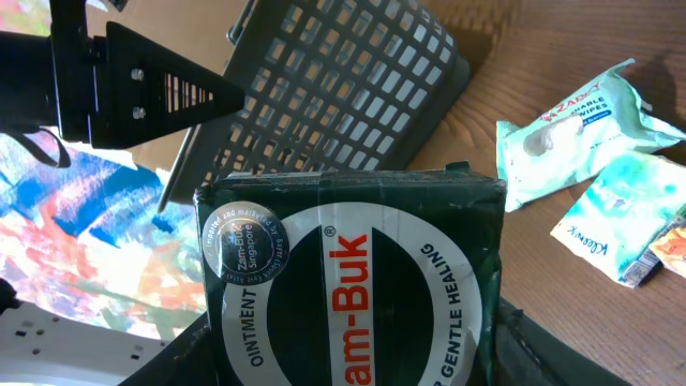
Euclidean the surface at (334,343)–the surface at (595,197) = 9.0 in
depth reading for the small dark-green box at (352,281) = 2.8 in
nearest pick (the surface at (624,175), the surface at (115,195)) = The surface at (624,175)
